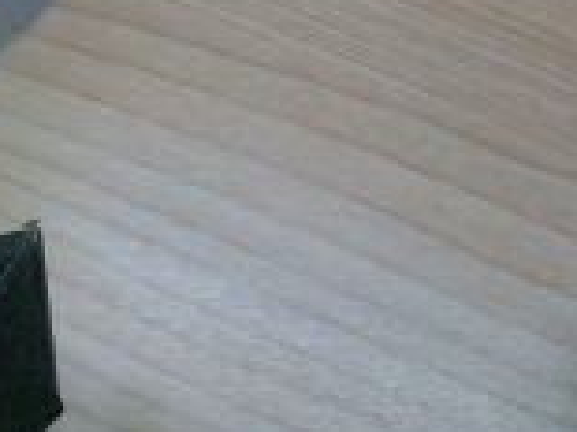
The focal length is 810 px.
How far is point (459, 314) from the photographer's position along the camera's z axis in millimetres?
123

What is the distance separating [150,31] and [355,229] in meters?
0.05

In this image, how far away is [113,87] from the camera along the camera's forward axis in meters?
0.14

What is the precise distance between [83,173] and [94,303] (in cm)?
2.3

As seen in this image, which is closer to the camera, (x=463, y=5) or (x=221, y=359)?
(x=221, y=359)

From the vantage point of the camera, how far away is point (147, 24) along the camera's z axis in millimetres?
146

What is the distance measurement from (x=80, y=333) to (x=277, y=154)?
42 mm

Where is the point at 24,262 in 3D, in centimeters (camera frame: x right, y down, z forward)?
(-2.7, 0.5, 8.4)

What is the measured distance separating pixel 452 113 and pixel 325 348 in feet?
0.15

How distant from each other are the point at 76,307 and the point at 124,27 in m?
0.05

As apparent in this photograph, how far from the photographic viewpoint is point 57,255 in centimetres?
12.9

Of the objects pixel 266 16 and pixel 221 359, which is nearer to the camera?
pixel 221 359

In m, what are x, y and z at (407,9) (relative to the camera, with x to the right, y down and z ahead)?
(0.022, -0.037, 0.145)

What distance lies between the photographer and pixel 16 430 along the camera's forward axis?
0.269ft

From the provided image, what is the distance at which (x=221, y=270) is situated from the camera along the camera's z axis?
0.13m

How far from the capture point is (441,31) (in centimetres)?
14.2

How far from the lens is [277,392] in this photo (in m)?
0.12

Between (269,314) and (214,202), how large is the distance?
0.069 ft

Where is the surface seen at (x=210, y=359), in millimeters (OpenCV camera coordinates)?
(-12, 21, 122)

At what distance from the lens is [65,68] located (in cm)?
14.3
